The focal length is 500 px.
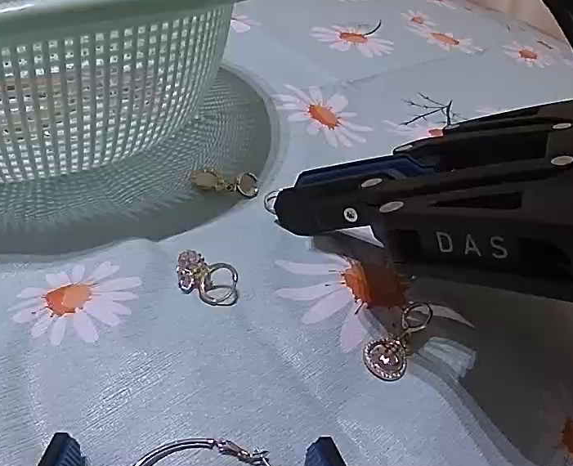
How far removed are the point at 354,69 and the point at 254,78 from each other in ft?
0.248

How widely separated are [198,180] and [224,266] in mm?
54

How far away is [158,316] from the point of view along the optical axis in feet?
0.467

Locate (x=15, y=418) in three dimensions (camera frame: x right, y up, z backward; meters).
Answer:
(-0.068, -0.046, -0.107)

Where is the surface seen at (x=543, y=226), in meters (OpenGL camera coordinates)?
(0.054, 0.004, -0.097)

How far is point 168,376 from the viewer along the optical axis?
126 mm

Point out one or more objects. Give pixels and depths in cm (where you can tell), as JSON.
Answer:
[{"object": "round pink drop earring", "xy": [392, 347], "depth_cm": 15.0}, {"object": "mint-green mesh basket", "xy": [37, 29]}]

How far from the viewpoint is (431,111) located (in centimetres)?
30.7

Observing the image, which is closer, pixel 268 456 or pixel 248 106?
pixel 268 456

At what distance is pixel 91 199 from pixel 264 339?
3.68 inches

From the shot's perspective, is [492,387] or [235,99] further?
[235,99]

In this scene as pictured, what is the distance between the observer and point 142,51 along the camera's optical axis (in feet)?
0.491

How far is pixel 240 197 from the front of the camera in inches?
7.98

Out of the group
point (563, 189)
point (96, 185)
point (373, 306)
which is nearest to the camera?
point (563, 189)

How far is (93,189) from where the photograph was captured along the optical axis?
0.193m

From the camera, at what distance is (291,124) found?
0.256 metres

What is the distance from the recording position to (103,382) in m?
0.121

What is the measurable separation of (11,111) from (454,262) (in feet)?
0.449
